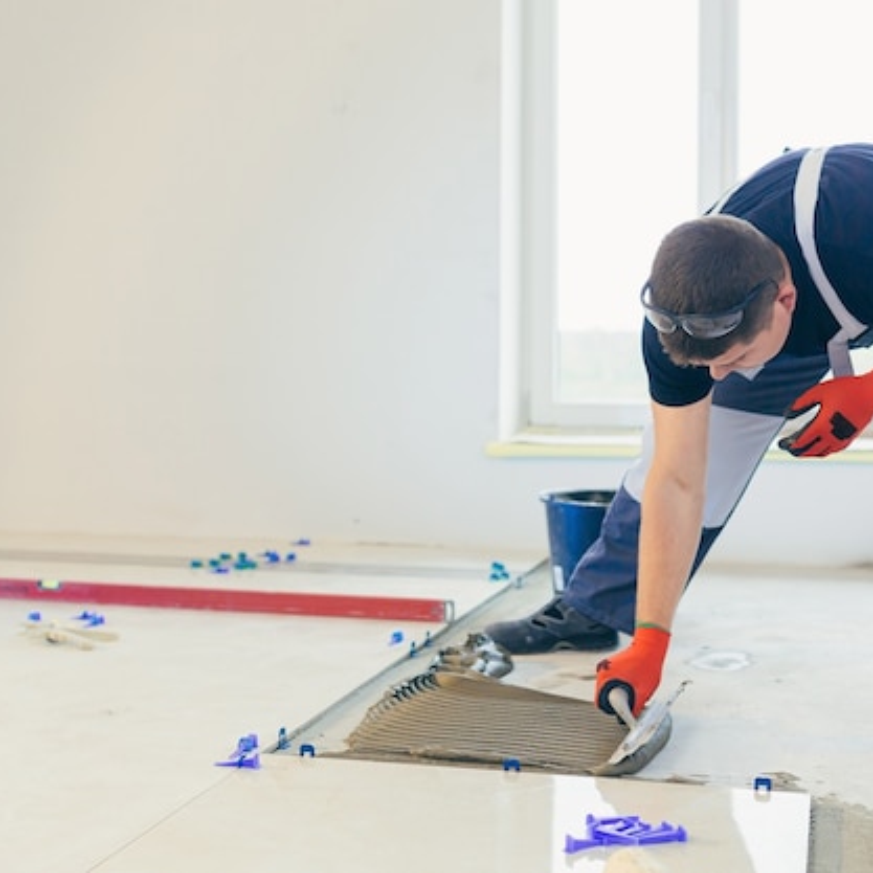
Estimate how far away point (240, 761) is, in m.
2.094
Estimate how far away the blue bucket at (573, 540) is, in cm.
325.0
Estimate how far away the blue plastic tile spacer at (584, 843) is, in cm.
176.1
